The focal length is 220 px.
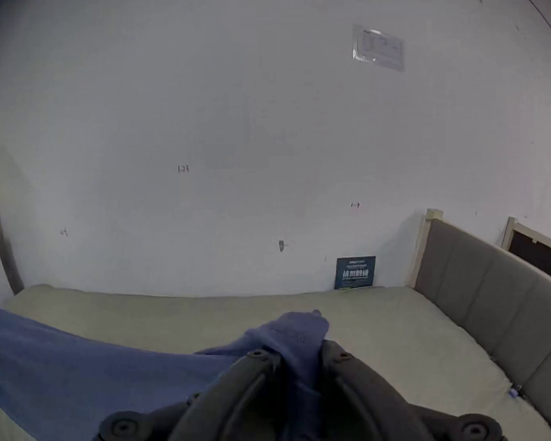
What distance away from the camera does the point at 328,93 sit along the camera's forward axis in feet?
2.224

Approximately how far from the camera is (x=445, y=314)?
1.882ft

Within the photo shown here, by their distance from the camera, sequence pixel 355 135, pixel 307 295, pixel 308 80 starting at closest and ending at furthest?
pixel 308 80
pixel 355 135
pixel 307 295

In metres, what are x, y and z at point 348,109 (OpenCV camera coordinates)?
(0.238, -0.394, 0.696)

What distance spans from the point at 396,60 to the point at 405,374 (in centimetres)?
105.7

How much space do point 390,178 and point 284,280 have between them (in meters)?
0.576

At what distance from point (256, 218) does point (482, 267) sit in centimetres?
76.1

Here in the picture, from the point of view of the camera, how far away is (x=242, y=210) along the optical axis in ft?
2.510

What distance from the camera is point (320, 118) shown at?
702 mm

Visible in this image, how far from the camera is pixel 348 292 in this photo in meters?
0.805

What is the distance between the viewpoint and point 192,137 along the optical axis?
0.685 m

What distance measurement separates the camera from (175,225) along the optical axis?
755 mm

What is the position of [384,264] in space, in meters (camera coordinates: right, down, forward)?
(0.469, 0.186, 0.871)

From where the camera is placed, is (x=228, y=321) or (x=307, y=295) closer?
(x=228, y=321)

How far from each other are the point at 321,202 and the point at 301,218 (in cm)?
9.4

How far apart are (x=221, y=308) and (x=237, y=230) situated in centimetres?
27.7

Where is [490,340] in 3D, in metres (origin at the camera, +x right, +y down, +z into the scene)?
(0.602, 0.329, 0.364)

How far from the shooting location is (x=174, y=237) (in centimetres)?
76.6

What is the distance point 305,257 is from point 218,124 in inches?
22.17

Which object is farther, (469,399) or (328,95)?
(328,95)

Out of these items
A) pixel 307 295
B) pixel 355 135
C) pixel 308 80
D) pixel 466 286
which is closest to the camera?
pixel 466 286

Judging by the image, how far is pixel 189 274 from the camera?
806 millimetres
